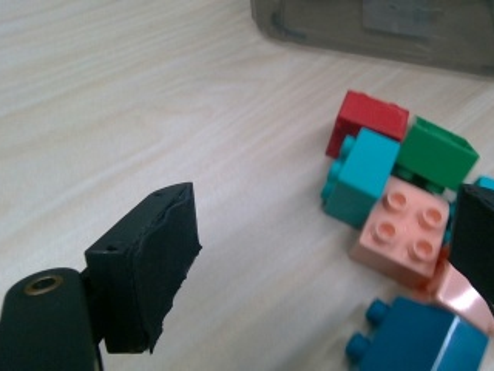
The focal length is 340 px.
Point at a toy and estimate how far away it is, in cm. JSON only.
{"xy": [358, 172], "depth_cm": 13.9}
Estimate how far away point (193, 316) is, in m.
0.13
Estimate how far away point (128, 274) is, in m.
0.06
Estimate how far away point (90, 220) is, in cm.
14.8
